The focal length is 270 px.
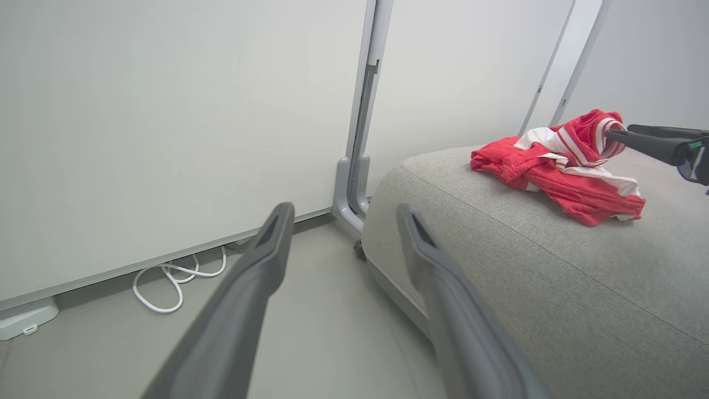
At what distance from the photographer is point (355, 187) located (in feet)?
2.728

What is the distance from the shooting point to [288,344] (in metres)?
0.514

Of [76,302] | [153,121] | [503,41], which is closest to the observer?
[153,121]

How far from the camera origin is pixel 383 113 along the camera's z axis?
2.525ft

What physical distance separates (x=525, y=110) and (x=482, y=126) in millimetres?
374

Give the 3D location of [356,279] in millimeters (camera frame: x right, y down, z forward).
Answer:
(7, 221, 680)

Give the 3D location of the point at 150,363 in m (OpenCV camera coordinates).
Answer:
(-0.353, 0.297, 0.448)

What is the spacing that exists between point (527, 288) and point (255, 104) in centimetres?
55.0

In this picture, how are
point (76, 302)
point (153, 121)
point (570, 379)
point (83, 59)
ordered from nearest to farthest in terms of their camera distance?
point (570, 379) → point (83, 59) → point (153, 121) → point (76, 302)

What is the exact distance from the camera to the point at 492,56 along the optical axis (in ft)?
3.094

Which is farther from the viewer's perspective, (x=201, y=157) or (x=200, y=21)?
(x=201, y=157)

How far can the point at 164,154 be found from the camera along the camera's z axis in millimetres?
480

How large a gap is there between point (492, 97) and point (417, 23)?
54.9cm

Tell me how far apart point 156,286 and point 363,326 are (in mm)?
462

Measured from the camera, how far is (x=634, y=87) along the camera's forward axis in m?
0.985

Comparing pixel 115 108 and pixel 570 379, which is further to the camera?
pixel 115 108

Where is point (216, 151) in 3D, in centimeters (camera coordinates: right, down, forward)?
(-27.5, -8.2, 53.6)

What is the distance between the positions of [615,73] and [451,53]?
0.782m

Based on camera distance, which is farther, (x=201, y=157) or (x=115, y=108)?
(x=201, y=157)

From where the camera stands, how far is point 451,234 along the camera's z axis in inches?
16.09

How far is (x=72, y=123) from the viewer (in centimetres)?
38.1

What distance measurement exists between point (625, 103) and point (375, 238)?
1220 mm

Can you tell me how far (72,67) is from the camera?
35.5 cm
